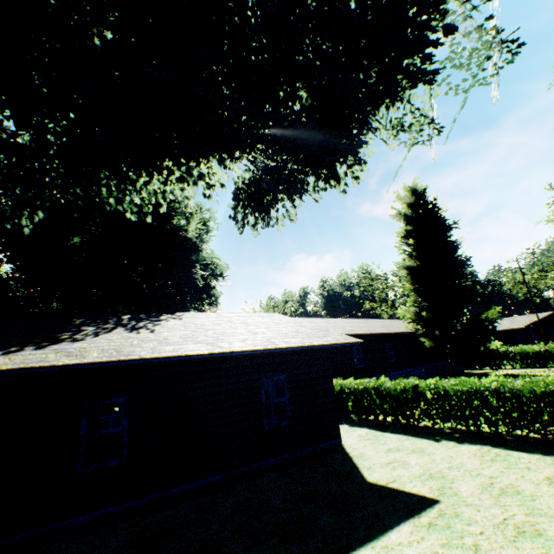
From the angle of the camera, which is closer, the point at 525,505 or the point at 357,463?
the point at 525,505

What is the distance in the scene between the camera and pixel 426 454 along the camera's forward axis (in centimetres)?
855

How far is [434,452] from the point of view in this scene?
28.3ft

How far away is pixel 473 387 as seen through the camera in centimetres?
1005

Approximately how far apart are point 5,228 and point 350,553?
28.2 metres

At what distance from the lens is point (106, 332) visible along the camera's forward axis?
8.96 metres

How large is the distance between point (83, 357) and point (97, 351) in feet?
1.48

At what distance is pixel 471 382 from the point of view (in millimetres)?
10031

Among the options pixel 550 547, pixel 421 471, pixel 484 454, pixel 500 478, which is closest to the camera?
pixel 550 547

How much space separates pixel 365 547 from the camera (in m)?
4.77

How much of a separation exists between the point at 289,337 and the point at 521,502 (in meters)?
6.82

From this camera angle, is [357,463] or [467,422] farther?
[467,422]

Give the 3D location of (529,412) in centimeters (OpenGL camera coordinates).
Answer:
(805, -432, -884)

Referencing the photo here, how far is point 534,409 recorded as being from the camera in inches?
344

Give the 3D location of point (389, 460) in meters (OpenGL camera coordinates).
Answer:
(3.36, -5.52, -8.31)

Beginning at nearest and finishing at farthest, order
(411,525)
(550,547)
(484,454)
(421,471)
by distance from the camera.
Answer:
(550,547), (411,525), (421,471), (484,454)

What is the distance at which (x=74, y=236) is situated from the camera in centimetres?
2203

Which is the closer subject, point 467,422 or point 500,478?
point 500,478

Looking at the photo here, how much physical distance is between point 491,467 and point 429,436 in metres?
3.01

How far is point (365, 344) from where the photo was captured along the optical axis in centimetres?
2341

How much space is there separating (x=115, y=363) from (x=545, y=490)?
995 centimetres

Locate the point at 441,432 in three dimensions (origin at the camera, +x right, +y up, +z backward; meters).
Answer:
(6.22, -5.86, -10.45)

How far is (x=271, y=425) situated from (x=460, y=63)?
15.8m
